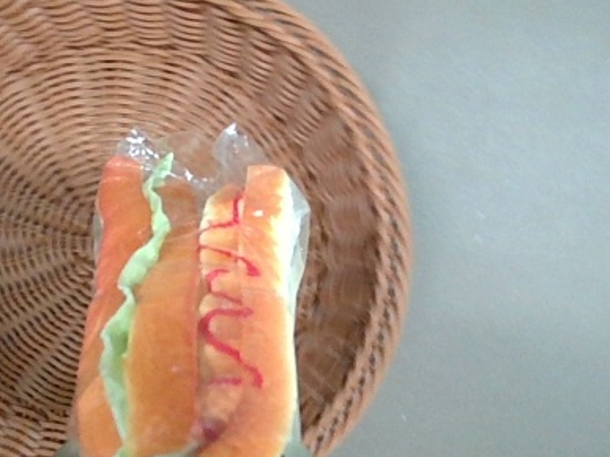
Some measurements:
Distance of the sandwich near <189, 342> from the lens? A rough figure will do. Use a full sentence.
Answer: From the lens, the sandwich near <189, 342> is about 11 cm away.
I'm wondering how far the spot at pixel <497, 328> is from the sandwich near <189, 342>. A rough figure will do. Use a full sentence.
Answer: The spot at pixel <497, 328> lies at a distance from the sandwich near <189, 342> of about 29 cm.
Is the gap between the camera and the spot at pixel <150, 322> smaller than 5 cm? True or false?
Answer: False.
